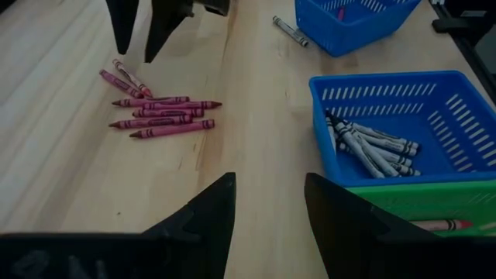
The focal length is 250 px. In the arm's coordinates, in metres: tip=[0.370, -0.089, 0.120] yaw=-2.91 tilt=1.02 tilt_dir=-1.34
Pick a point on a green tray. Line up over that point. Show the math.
Green tray: at (462, 201)
Going straight down, the gripper lands at: (261, 256)
Error right in the image ≈ 0.153 m
Error up in the image ≈ 0.030 m
Image right, in the arm's axes = (cos(yaw), sin(yaw)) = (cos(-2.91), sin(-2.91)) = (-0.973, -0.230)
Image up, in the arm's axes = (-sin(yaw), cos(yaw)) = (0.230, -0.973)
Move = error right · image right + error up · image up = 0.153 · (-0.973, -0.230) + 0.030 · (0.230, -0.973) = (-0.142, -0.064) m
Target = tip + move = (0.370, -0.089) + (-0.142, -0.064) = (0.228, -0.153) m
Length of the move = √((-0.142)² + (-0.064)²) = 0.156 m
Lined up before the move (within 0.02 m)? 0.156 ≥ 0.02, so no
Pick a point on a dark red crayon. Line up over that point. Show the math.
Dark red crayon: at (207, 124)
Going straight down, the gripper lands at: (261, 256)
Error right in the image ≈ -0.056 m
Error up in the image ≈ 0.132 m
Image right, in the arm's axes = (cos(yaw), sin(yaw)) = (cos(-2.91), sin(-2.91)) = (-0.973, -0.230)
Image up, in the arm's axes = (-sin(yaw), cos(yaw)) = (0.230, -0.973)
Move = error right · image right + error up · image up = -0.056 · (-0.973, -0.230) + 0.132 · (0.230, -0.973) = (0.085, -0.116) m
Target = tip + move = (0.370, -0.089) + (0.085, -0.116) = (0.455, -0.205) m
Length of the move = √(0.085² + (-0.116)²) = 0.144 m
Lined up before the move (within 0.02 m)? 0.144 ≥ 0.02, so no
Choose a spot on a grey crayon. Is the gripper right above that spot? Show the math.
Grey crayon: at (277, 22)
Going straight down, the gripper lands at: (261, 256)
Error right in the image ≈ 0.033 m
Error up in the image ≈ 0.331 m
Image right, in the arm's axes = (cos(yaw), sin(yaw)) = (cos(-2.91), sin(-2.91)) = (-0.973, -0.230)
Image up, in the arm's axes = (-sin(yaw), cos(yaw)) = (0.230, -0.973)
Move = error right · image right + error up · image up = 0.033 · (-0.973, -0.230) + 0.331 · (0.230, -0.973) = (0.044, -0.330) m
Target = tip + move = (0.370, -0.089) + (0.044, -0.330) = (0.414, -0.419) m
Length of the move = √(0.044² + (-0.330)²) = 0.333 m
Lined up (within 0.02 m)? 0.333 ≥ 0.02, so no
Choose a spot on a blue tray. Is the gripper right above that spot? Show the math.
Blue tray: at (426, 105)
Going straight down, the gripper lands at: (261, 256)
Error right in the image ≈ 0.181 m
Error up in the image ≈ 0.144 m
Image right, in the arm's axes = (cos(yaw), sin(yaw)) = (cos(-2.91), sin(-2.91)) = (-0.973, -0.230)
Image up, in the arm's axes = (-sin(yaw), cos(yaw)) = (0.230, -0.973)
Move = error right · image right + error up · image up = 0.181 · (-0.973, -0.230) + 0.144 · (0.230, -0.973) = (-0.143, -0.182) m
Target = tip + move = (0.370, -0.089) + (-0.143, -0.182) = (0.227, -0.271) m
Length of the move = √((-0.143)² + (-0.182)²) = 0.231 m
Lined up (within 0.02 m)? 0.231 ≥ 0.02, so no
